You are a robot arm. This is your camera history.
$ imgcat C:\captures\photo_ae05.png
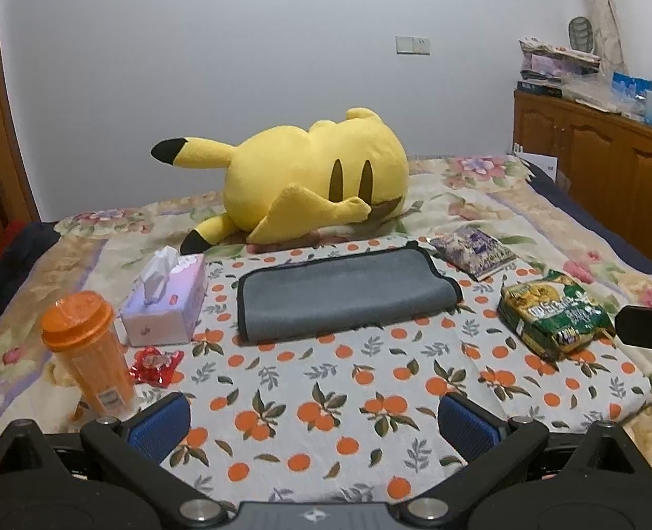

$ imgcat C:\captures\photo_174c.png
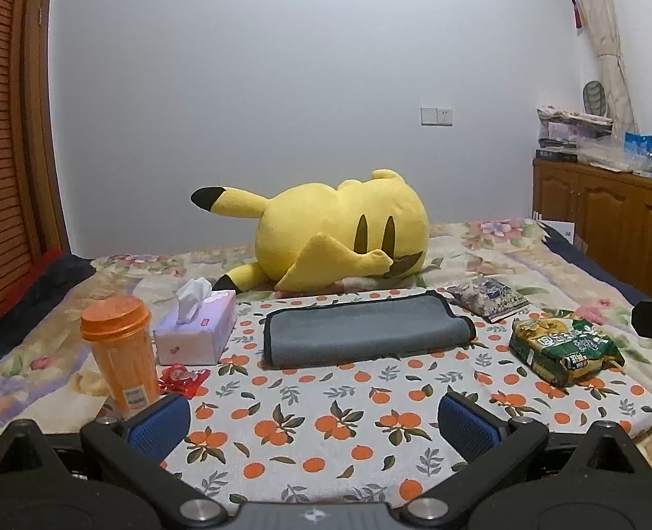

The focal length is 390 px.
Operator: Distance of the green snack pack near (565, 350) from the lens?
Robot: 0.42 metres
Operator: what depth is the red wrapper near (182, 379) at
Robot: 0.45 metres
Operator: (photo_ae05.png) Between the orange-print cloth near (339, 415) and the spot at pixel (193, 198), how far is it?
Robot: 0.86 metres
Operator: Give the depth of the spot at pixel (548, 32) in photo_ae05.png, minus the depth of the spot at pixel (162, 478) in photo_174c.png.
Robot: 1.55 metres
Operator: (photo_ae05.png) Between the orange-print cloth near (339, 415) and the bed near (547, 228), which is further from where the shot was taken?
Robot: the bed
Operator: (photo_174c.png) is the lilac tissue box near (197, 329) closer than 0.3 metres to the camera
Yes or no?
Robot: no
